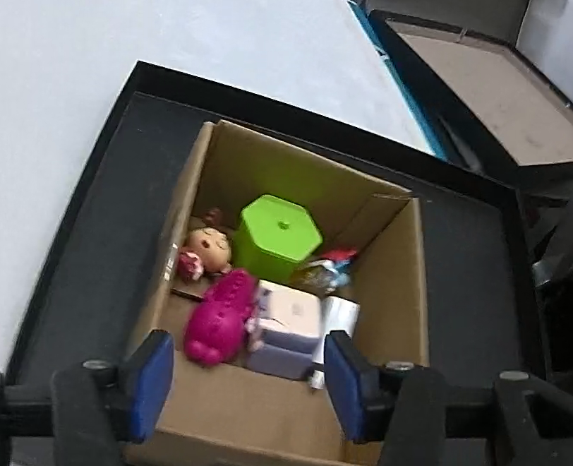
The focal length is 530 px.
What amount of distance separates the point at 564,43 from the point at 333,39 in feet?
1.970

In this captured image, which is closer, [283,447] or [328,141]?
[283,447]

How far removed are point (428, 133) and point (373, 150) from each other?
149 millimetres

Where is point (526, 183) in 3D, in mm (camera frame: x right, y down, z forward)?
(313, -63, 633)

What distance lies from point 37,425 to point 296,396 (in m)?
0.257

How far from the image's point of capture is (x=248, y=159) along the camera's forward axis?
34.2 cm

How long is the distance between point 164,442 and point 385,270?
0.639 ft

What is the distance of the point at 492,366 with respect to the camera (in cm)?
42.4

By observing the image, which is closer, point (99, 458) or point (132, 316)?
point (99, 458)

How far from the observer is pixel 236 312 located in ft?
1.042

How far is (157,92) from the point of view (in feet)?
1.500

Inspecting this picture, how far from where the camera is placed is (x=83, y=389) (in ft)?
0.290

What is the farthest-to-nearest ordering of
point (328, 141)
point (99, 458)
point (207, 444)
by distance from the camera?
point (328, 141) → point (207, 444) → point (99, 458)

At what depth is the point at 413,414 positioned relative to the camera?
0.279ft

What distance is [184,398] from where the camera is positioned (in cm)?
30.2

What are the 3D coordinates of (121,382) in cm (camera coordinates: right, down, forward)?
(-3.3, 3.1, 10.1)

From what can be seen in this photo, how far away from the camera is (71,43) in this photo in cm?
47.1

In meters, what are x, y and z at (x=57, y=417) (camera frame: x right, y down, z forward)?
(-0.038, 0.031, 0.078)

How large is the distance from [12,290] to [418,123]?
19.01 inches

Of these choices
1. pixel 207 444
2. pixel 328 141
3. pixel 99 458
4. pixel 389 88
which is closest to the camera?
pixel 99 458

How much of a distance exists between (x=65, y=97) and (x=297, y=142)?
21.6 centimetres

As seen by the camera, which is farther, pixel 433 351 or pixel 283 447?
pixel 433 351

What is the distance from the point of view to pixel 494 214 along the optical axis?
20.96 inches
